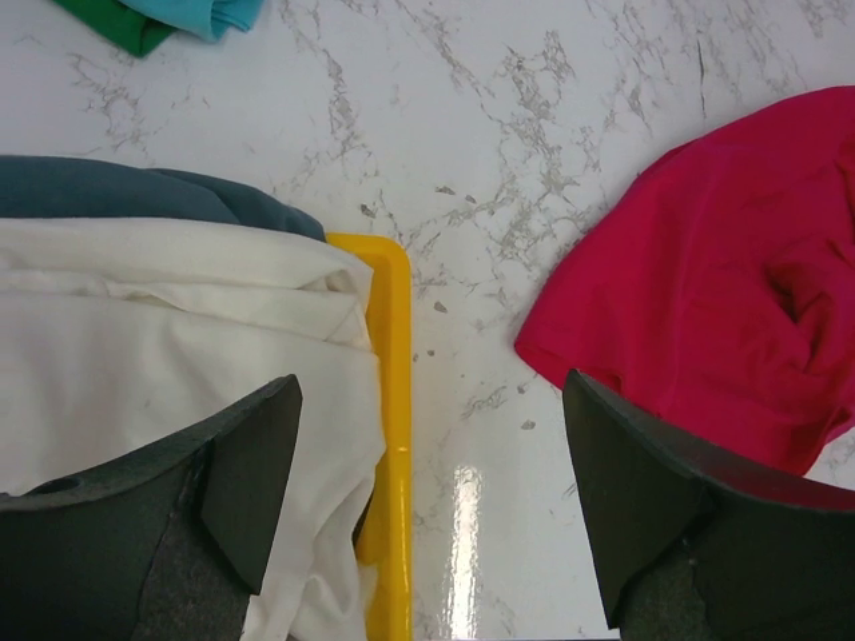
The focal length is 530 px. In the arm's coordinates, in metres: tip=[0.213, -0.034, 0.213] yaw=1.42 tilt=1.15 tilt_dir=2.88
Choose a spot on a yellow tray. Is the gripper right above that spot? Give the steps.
Yellow tray: at (390, 401)
Going straight down, the gripper lands at: (369, 422)
Offset right in the picture ≈ 0.012 m
Offset up in the picture ≈ 0.012 m
Picture right, in the arm's axes = (cos(yaw), sin(yaw)) = (cos(1.42), sin(1.42)) = (0.150, 0.989)
Picture up, in the arm's axes = (-sin(yaw), cos(yaw)) = (-0.989, 0.150)
Move = offset right × picture right + offset up × picture up = 0.012 × (0.150, 0.989) + 0.012 × (-0.989, 0.150) = (-0.010, 0.014) m
Goal = tip + move = (0.213, -0.034) + (-0.010, 0.014) = (0.203, -0.020) m
Distance to move = √((-0.010)² + 0.014²) = 0.017 m
Lined up (within 0.02 m)? 0.017 < 0.02, so yes
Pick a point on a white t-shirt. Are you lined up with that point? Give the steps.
White t-shirt: at (162, 319)
Going straight down, the gripper lands at: (369, 422)
Offset right in the picture ≈ -0.098 m
Offset up in the picture ≈ 0.040 m
Picture right, in the arm's axes = (cos(yaw), sin(yaw)) = (cos(1.42), sin(1.42)) = (0.150, 0.989)
Picture up, in the arm's axes = (-sin(yaw), cos(yaw)) = (-0.989, 0.150)
Move = offset right × picture right + offset up × picture up = -0.098 × (0.150, 0.989) + 0.040 × (-0.989, 0.150) = (-0.054, -0.091) m
Goal = tip + move = (0.213, -0.034) + (-0.054, -0.091) = (0.159, -0.125) m
Distance to move = √((-0.054)² + (-0.091)²) = 0.106 m
Lined up (within 0.02 m)? 0.106 ≥ 0.02, so no
